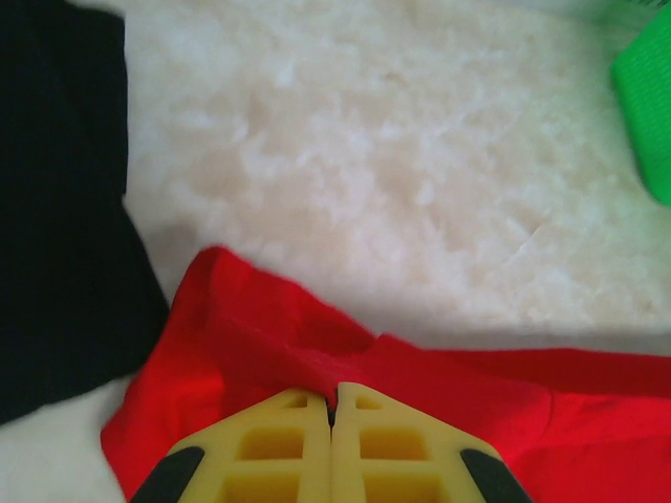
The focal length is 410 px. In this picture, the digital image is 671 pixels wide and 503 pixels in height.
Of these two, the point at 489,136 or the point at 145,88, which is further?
the point at 489,136

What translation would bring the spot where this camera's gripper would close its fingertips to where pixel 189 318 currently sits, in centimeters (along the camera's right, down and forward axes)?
(-7.2, -0.2, 11.7)

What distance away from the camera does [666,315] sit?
0.379 metres

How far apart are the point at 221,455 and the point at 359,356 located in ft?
0.594

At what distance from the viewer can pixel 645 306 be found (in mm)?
372

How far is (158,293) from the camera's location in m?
0.220

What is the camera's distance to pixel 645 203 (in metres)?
0.424

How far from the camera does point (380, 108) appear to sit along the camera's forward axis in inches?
12.91

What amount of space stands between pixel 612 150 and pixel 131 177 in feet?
1.521

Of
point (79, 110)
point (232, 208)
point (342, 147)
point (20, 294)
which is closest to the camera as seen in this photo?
point (20, 294)

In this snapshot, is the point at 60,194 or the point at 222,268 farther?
the point at 222,268

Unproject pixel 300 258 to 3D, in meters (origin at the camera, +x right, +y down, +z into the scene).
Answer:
(-0.018, 0.002, 0.263)

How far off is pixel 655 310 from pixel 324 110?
35.1cm

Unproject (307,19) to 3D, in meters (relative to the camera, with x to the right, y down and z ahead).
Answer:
(-0.017, -0.190, 0.330)

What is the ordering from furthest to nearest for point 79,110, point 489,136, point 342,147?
1. point 489,136
2. point 342,147
3. point 79,110

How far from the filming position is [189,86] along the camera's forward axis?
27.2 centimetres

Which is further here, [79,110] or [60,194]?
[79,110]

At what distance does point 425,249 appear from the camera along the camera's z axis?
0.987 ft

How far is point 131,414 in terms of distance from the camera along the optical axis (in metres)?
0.189

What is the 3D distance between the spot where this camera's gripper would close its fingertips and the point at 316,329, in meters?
0.147

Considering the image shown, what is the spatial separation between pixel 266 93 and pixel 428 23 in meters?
0.196

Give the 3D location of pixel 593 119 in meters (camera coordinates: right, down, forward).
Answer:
(0.285, -0.145, 0.438)

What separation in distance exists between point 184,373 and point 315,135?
0.602 ft

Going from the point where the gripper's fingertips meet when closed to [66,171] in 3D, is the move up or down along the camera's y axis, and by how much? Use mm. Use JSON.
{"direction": "up", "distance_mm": 71}

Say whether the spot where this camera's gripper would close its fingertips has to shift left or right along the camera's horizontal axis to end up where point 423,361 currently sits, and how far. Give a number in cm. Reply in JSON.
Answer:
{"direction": "right", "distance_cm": 5.5}

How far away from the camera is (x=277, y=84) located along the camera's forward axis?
0.980ft

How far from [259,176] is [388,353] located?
0.454 feet
